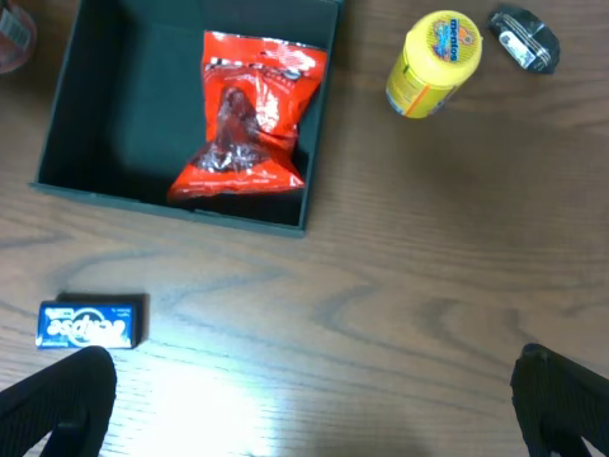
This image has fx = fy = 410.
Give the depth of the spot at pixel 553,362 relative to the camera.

0.082 m.

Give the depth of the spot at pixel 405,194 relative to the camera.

0.380 m.

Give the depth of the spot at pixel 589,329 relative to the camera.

0.372 m.

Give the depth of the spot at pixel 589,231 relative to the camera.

0.381 m.

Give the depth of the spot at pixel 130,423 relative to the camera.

0.353 m.

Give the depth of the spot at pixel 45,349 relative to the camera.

0.358 m.

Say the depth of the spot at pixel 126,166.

0.373 m.

